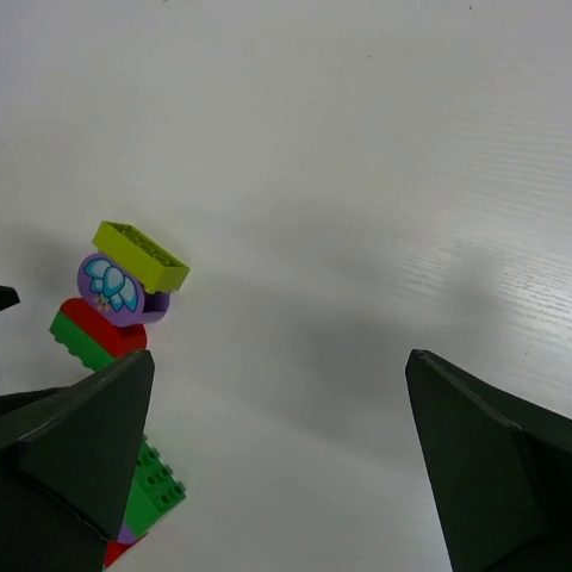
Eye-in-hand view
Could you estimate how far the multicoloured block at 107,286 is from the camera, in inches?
13.0 in
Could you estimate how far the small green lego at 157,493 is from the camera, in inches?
12.9 in
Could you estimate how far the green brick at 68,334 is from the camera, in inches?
13.5 in
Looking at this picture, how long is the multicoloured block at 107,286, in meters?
0.068 m
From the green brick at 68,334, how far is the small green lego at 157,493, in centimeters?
13.2 cm
